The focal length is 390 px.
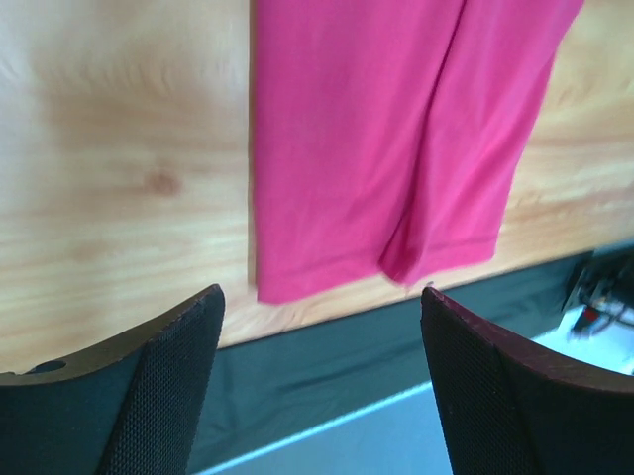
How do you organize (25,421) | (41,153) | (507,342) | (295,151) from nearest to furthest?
(25,421) → (507,342) → (41,153) → (295,151)

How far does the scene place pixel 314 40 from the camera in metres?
0.180

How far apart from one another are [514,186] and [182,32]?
0.860 ft

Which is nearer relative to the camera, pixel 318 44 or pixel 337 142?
pixel 318 44

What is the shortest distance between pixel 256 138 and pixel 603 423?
0.173m

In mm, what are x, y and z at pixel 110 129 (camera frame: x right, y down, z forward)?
(-89, -47, 160)

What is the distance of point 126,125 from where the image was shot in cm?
16.3

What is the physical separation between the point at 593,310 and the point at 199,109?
0.537 meters

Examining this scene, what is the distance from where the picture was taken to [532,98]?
0.263 m

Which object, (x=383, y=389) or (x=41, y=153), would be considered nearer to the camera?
(x=41, y=153)

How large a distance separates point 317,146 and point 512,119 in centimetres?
14.8

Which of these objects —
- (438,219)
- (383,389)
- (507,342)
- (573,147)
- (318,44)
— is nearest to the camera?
(507,342)

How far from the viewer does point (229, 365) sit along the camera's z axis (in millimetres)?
259

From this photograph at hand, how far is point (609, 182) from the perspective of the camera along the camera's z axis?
372 mm

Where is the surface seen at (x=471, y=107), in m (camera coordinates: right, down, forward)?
(0.092, -0.083, 0.240)

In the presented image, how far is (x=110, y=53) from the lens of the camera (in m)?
0.148

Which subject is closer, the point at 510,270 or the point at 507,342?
the point at 507,342

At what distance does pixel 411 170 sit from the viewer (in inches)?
9.66

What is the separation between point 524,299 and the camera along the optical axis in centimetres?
40.5

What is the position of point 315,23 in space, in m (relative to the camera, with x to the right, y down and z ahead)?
(-0.004, -0.100, 0.176)

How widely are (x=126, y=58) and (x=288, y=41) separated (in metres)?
0.069

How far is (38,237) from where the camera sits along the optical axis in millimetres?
168

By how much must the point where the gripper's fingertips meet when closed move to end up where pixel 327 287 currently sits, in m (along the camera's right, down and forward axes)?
(0.004, 0.011, 0.107)

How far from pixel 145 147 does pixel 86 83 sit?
0.032 m

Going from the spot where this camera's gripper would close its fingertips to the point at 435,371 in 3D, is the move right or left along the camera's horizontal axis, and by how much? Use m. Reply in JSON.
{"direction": "right", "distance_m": 0.037}

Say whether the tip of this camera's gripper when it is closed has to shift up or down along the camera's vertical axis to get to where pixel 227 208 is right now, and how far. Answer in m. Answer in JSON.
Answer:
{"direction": "up", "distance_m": 0.037}

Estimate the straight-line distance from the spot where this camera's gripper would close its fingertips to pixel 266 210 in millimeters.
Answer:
78
